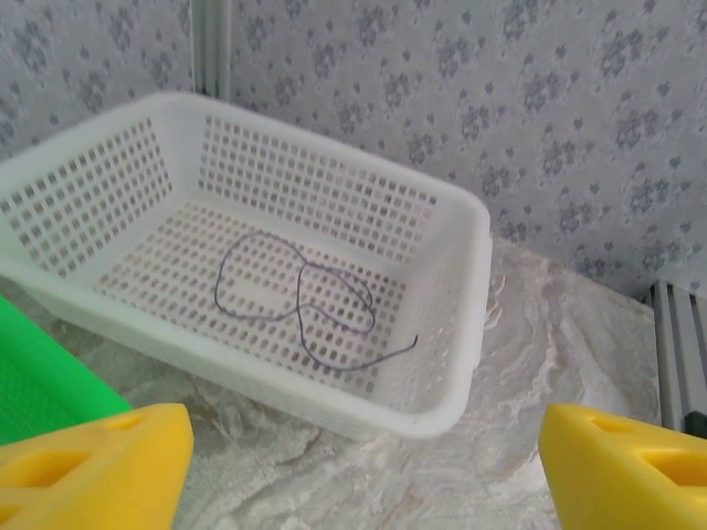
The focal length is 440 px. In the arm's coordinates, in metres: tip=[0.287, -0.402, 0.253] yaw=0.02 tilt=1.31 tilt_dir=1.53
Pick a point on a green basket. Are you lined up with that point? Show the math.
Green basket: pixel (50, 392)
Spot straight below the gripper: below the image
Error right in the image: about -0.136 m
Error up in the image: about 0.075 m
Image right, in the arm's axes = (cos(yaw), sin(yaw)) = (cos(0.02), sin(0.02)) = (1.000, 0.020)
Image up, in the arm's axes = (-sin(yaw), cos(yaw)) = (-0.020, 1.000)
Move = error right * image right + error up * image up = -0.136 * (1.000, 0.020) + 0.075 * (-0.020, 1.000) = (-0.138, 0.072) m
New position = tip + move = (0.287, -0.402) + (-0.138, 0.072) = (0.149, -0.330) m
Length of the move = sqrt((-0.138)^2 + 0.072^2) = 0.156 m
Lined up (within 0.02 m)? 0.156 >= 0.02, so no
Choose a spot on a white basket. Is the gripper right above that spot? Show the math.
White basket: pixel (124, 212)
Spot straight below the gripper: below the image
Error right in the image: about -0.191 m
Error up in the image: about 0.287 m
Image right, in the arm's axes = (cos(yaw), sin(yaw)) = (cos(0.02), sin(0.02)) = (1.000, 0.020)
Image up, in the arm's axes = (-sin(yaw), cos(yaw)) = (-0.020, 1.000)
Move = error right * image right + error up * image up = -0.191 * (1.000, 0.020) + 0.287 * (-0.020, 1.000) = (-0.197, 0.283) m
New position = tip + move = (0.287, -0.402) + (-0.197, 0.283) = (0.090, -0.119) m
Length of the move = sqrt((-0.197)^2 + 0.283^2) = 0.345 m
Lined up (within 0.02 m)? 0.345 >= 0.02, so no
